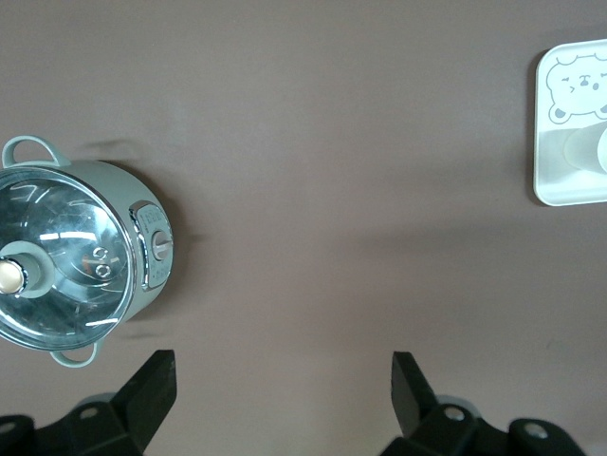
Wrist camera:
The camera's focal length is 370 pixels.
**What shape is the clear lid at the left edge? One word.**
Round

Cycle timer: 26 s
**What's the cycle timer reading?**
26 s

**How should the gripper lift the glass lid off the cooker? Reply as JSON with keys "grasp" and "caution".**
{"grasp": "close on the knob in the middle of the lid", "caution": "lift straight up and don't knock the glass"}

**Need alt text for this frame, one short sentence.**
An electric cooking pot and a white tray with a bear drawing sit on a plain surface above dark gripper parts.

**distance camera the spot at 287,440**
Approximately 64.9 cm.

